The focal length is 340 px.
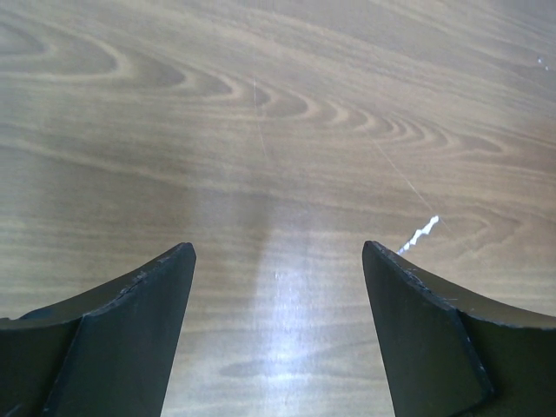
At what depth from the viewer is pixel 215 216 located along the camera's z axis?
0.194m

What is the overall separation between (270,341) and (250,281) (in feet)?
0.126

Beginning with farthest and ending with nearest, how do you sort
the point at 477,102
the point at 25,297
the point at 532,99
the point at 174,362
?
the point at 532,99
the point at 477,102
the point at 174,362
the point at 25,297

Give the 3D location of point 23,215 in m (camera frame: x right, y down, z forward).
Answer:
(-0.124, 0.005, 0.163)

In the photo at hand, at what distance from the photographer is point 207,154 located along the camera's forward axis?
0.641 ft

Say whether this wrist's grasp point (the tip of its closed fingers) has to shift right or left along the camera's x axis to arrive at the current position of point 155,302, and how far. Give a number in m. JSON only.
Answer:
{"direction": "left", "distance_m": 0.037}

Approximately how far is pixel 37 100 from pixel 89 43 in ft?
0.132

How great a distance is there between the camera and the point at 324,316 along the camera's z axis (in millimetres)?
213

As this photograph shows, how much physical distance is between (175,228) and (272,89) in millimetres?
103

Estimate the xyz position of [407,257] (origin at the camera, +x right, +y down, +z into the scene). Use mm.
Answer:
(90, 36, 238)

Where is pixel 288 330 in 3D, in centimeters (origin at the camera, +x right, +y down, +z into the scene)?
(0.6, 7.6, 20.5)

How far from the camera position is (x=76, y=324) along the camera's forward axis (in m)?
0.065

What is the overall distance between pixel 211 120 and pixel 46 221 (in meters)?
0.101

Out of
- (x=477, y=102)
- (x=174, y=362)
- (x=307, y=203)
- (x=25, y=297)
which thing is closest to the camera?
(x=25, y=297)

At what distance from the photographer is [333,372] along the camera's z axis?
0.212 meters

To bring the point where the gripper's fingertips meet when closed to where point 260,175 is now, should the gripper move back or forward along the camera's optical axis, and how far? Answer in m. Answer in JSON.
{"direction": "forward", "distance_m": 0.056}

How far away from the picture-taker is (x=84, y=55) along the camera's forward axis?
0.177m

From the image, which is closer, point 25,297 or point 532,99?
point 25,297

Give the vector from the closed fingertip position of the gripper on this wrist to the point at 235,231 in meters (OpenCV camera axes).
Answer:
(-0.024, -0.003, 0.048)

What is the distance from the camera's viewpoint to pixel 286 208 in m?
0.209

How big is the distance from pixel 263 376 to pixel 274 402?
1.8cm

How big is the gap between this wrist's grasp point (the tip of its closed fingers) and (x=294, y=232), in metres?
0.062

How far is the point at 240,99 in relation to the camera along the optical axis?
0.204m

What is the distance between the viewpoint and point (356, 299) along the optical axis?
22.2cm

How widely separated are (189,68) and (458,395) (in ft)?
0.640

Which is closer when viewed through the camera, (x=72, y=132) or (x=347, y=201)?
(x=72, y=132)

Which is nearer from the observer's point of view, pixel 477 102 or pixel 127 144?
pixel 127 144
